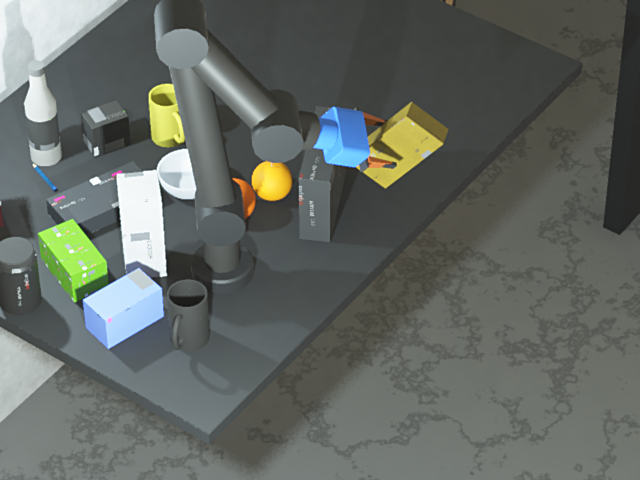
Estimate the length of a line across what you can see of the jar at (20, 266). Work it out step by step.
True size ≈ 14.4 cm
Edges: (20, 314), (21, 238)
Size in the image = √((21 − 20)² + (314 − 238)²) = 76 px
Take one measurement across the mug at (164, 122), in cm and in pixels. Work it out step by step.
True size ≈ 11.9 cm
Edges: (157, 86), (170, 146)
Size in the image = √((170 − 157)² + (146 − 86)²) = 61 px
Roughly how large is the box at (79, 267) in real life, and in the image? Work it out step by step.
True size ≈ 14.7 cm
Edges: (50, 229), (97, 291)
Size in the image = √((97 − 50)² + (291 − 229)²) = 78 px
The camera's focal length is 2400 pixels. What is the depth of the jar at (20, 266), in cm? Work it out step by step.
Distance from the camera = focal length × true size ÷ size in the image = 2400 × 14.4 ÷ 76 = 454.7 cm
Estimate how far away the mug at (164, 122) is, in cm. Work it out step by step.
Distance from the camera = focal length × true size ÷ size in the image = 2400 × 11.9 ÷ 61 = 468.2 cm
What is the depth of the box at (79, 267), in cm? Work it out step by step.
Distance from the camera = focal length × true size ÷ size in the image = 2400 × 14.7 ÷ 78 = 452.3 cm
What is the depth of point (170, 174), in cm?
462.5
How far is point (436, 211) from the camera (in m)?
4.59
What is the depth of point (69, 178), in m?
4.64
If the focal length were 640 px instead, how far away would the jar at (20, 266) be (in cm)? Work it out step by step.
Distance from the camera = focal length × true size ÷ size in the image = 640 × 14.4 ÷ 76 = 121.3 cm
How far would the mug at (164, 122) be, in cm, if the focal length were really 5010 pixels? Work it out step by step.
Distance from the camera = focal length × true size ÷ size in the image = 5010 × 11.9 ÷ 61 = 977.4 cm
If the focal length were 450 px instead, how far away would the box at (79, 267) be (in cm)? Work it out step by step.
Distance from the camera = focal length × true size ÷ size in the image = 450 × 14.7 ÷ 78 = 84.8 cm
